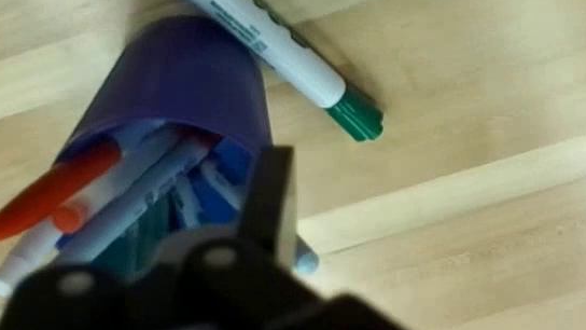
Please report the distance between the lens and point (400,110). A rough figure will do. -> roughly 370 mm
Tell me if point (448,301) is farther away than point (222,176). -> yes
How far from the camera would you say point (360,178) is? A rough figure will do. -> roughly 393 mm
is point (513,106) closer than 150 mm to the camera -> no
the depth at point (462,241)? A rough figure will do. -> roughly 419 mm
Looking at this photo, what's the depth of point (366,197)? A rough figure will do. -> roughly 401 mm
